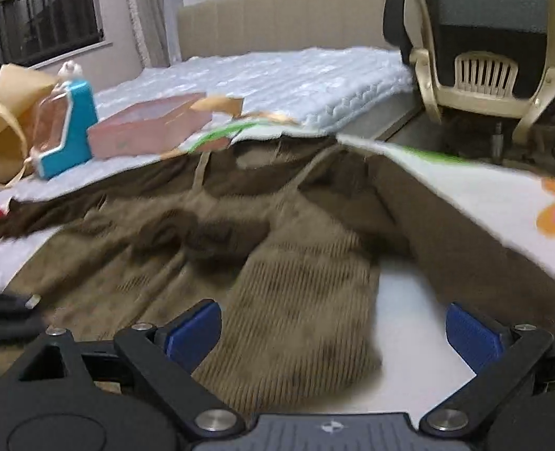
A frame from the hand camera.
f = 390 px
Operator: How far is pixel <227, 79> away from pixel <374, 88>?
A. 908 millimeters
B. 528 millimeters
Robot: B. 528 millimeters
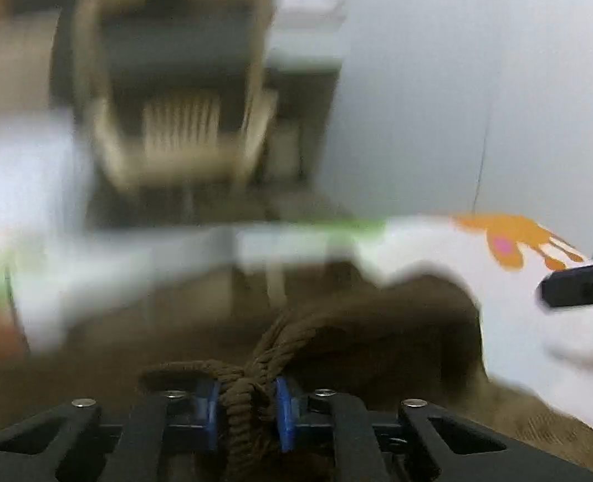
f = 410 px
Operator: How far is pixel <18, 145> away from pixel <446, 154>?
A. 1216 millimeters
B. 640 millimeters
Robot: A. 1216 millimeters
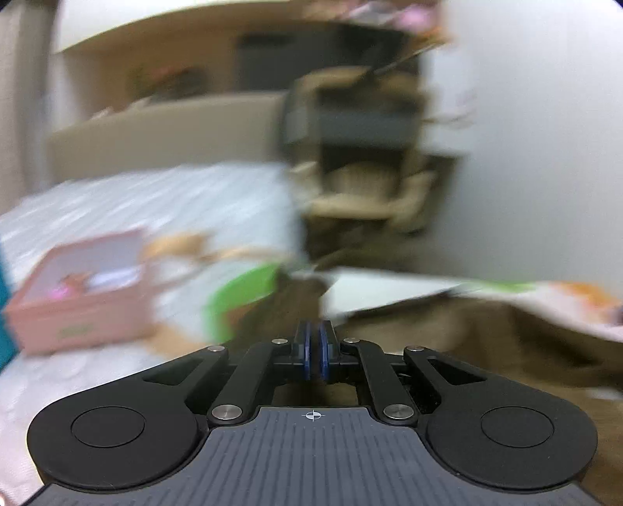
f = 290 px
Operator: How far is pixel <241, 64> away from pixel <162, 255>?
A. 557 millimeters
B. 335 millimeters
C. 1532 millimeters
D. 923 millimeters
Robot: C. 1532 millimeters
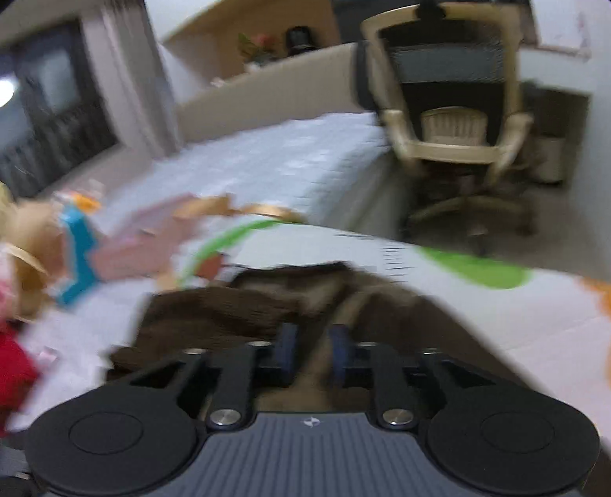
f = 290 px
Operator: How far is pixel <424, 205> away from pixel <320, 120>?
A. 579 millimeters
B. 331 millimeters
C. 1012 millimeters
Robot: A. 579 millimeters
